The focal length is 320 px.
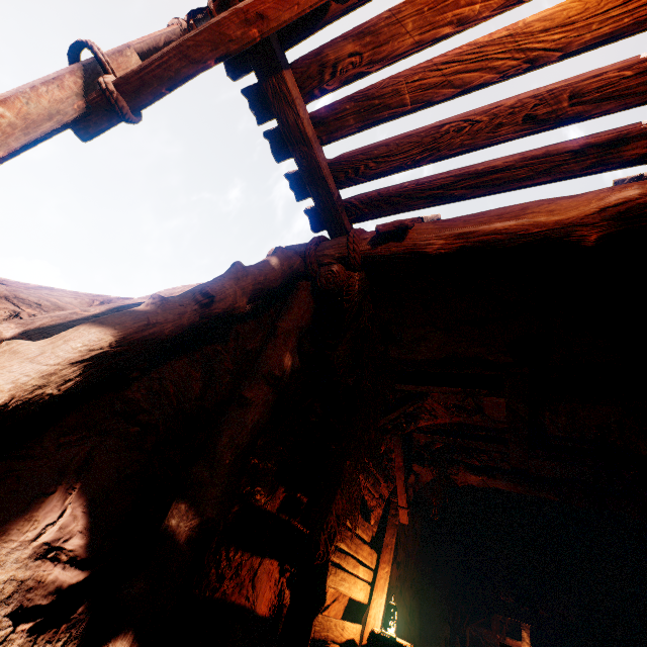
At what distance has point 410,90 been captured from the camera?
8.95 feet

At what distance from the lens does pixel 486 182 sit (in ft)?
9.98

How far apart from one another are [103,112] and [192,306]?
1.37 meters

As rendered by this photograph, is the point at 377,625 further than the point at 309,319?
Yes

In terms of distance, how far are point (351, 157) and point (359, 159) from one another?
86mm

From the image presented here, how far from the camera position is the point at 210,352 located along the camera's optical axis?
10.0 ft

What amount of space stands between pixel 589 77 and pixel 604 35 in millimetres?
226

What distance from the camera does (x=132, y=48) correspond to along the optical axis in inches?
88.8

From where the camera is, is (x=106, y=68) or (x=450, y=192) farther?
(x=450, y=192)

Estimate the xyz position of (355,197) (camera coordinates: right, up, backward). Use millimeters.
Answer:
(357, 1412, -3629)

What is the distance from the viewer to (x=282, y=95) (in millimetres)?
2955

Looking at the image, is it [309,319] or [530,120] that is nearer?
[530,120]

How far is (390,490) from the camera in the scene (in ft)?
20.5

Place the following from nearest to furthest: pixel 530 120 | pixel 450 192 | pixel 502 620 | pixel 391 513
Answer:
pixel 530 120 → pixel 450 192 → pixel 391 513 → pixel 502 620

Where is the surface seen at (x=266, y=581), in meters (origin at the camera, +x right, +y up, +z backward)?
(-0.73, -3.29, -4.12)

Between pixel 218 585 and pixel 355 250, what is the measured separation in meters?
3.73

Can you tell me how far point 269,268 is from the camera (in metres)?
3.46

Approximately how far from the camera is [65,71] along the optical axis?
1962 millimetres

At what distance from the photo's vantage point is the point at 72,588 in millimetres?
1906

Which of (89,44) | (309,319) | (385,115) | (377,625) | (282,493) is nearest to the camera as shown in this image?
(89,44)

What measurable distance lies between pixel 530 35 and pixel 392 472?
20.9 feet

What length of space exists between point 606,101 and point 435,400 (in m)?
4.44

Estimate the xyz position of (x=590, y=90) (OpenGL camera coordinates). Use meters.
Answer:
(1.96, 1.71, -2.37)
